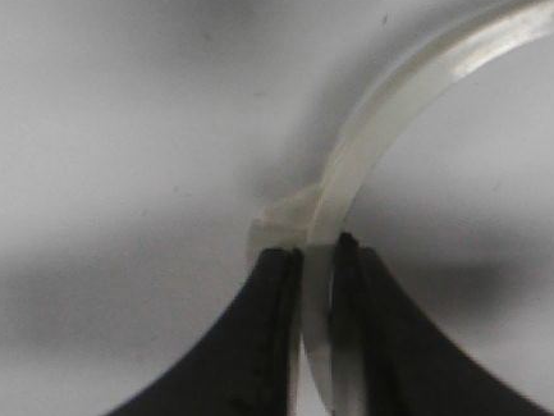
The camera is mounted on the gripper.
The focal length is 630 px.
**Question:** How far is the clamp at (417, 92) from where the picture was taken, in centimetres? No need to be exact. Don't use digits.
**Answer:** twelve centimetres

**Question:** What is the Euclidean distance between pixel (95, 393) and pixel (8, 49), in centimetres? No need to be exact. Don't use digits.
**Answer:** eight centimetres

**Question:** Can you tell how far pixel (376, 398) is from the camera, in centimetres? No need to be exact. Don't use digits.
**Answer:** eight centimetres

